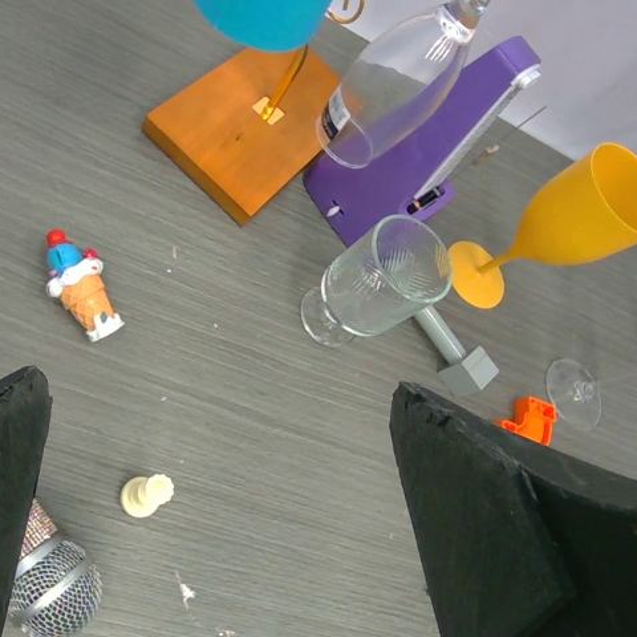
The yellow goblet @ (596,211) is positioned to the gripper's right.
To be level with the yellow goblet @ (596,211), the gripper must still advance twenty-five centimetres.
